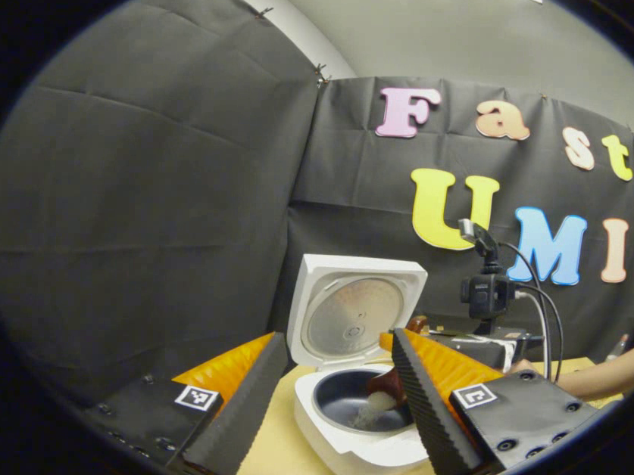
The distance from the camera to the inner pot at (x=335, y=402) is 41 centimetres.
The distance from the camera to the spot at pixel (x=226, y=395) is 8 centimetres.
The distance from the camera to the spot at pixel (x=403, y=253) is 88 centimetres.
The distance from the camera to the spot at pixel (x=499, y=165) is 73 centimetres.
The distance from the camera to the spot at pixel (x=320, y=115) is 111 centimetres.
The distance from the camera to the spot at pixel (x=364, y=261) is 39 centimetres.
